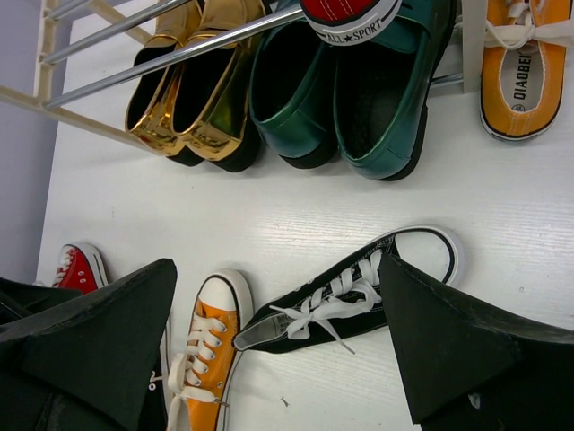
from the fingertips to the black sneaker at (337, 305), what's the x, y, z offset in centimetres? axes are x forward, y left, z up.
(18.6, -5.1, -6.4)
